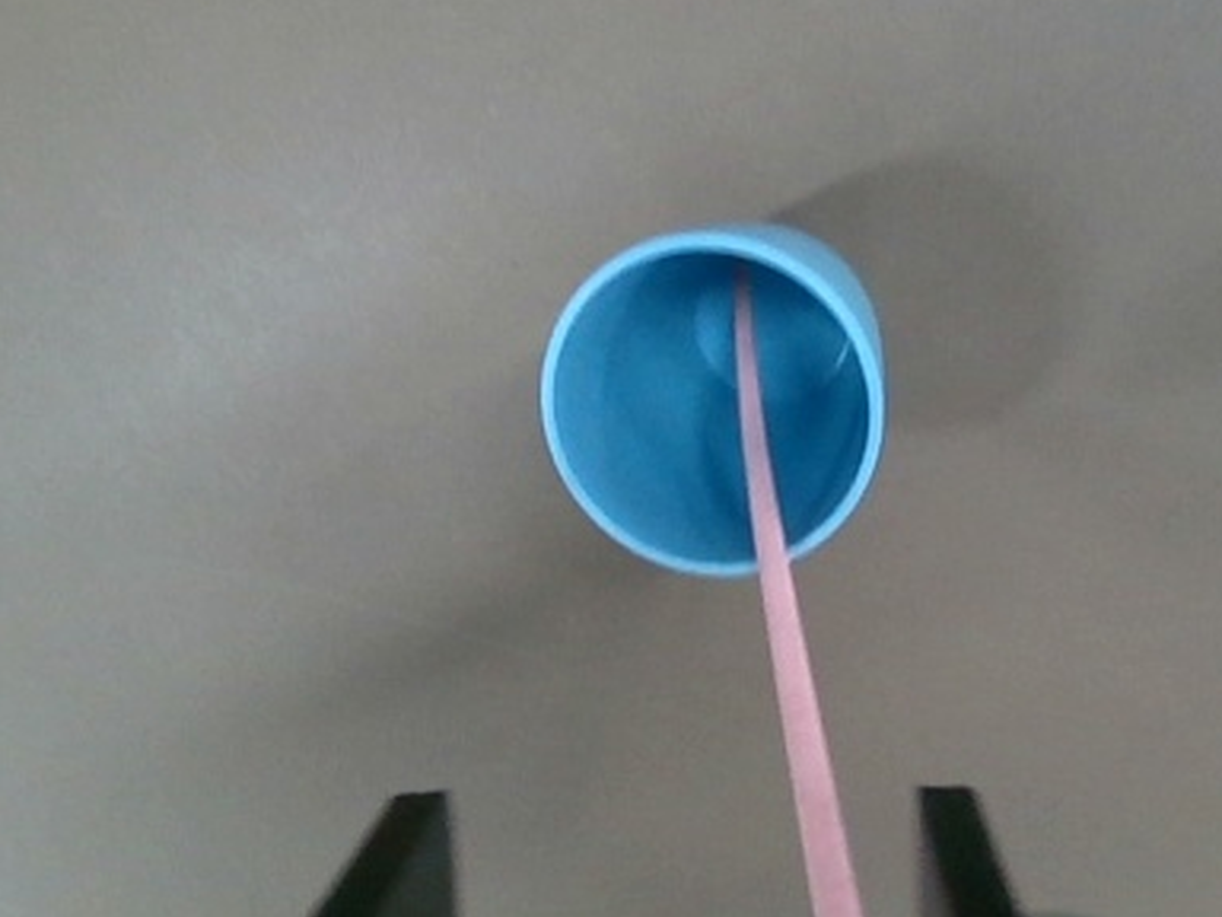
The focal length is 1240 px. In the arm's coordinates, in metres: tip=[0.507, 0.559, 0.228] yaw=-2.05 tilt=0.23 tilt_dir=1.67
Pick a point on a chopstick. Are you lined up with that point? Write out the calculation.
Chopstick: at (797, 721)
Spot straight below the gripper: (793, 581)
Gap right in the picture ~ 0.007 m
Gap up in the picture ~ -0.011 m
Picture right, in the arm's axes = (cos(yaw), sin(yaw)) = (cos(-2.05), sin(-2.05)) = (-0.461, -0.887)
Picture up, in the arm's axes = (-sin(yaw), cos(yaw)) = (0.887, -0.461)
Move = gap right * picture right + gap up * picture up = 0.007 * (-0.461, -0.887) + (-0.011) * (0.887, -0.461) = (-0.013, -0.001) m
Target = tip + move = (0.507, 0.559) + (-0.013, -0.001) = (0.494, 0.558) m
Length of the move = sqrt((-0.013)**2 + (-0.001)**2) = 0.013 m
Lined up (within 0.02 m)? 0.013 < 0.02, so yes
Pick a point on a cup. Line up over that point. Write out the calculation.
Cup: at (663, 434)
Spot straight below the gripper: (793, 581)
Gap right in the picture ~ -0.051 m
Gap up in the picture ~ 0.005 m
Picture right, in the arm's axes = (cos(yaw), sin(yaw)) = (cos(-2.05), sin(-2.05)) = (-0.461, -0.887)
Picture up, in the arm's axes = (-sin(yaw), cos(yaw)) = (0.887, -0.461)
Move = gap right * picture right + gap up * picture up = -0.051 * (-0.461, -0.887) + 0.005 * (0.887, -0.461) = (0.028, 0.043) m
Target = tip + move = (0.507, 0.559) + (0.028, 0.043) = (0.535, 0.602) m
Length of the move = sqrt(0.028**2 + 0.043**2) = 0.051 m
Lined up to begin with (within 0.02 m)? 0.051 >= 0.02, so no
